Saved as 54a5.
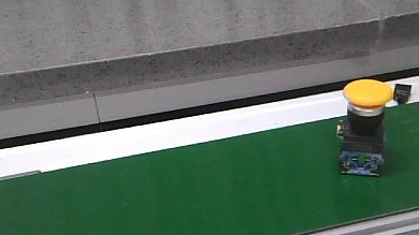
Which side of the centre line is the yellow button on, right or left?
Right.
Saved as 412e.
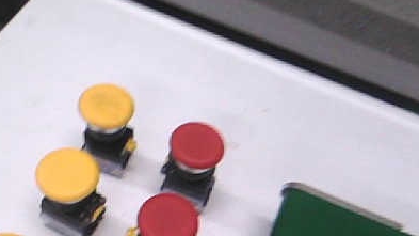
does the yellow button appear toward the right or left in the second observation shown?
Left.
